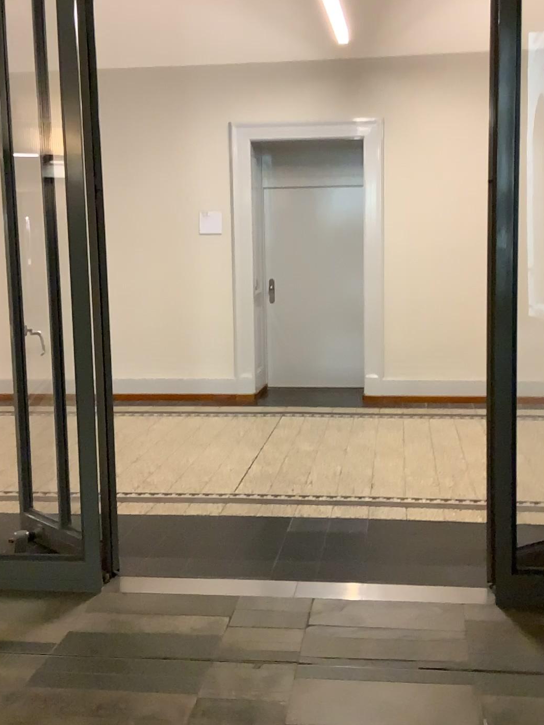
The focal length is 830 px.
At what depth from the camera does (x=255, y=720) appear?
102 inches

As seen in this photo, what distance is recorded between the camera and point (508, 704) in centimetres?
262

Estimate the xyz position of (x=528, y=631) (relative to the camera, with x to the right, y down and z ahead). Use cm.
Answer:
(95, 99, 307)

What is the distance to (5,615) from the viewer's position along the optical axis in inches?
133

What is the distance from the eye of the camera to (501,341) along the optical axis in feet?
10.6

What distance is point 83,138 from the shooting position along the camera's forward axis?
3.43 m

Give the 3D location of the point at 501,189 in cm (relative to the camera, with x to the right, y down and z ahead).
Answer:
(87, -65, 307)

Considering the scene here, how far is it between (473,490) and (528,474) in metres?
0.86

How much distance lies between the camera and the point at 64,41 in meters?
3.30

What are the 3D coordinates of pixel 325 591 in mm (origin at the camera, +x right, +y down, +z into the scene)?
(223, 946, 3474)

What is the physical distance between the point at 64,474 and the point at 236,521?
0.95m

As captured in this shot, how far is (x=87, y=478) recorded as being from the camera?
11.6 feet

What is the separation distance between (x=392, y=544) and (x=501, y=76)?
219 cm

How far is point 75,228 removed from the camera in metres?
3.46

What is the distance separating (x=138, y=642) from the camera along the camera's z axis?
123 inches

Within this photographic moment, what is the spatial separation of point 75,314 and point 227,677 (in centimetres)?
155
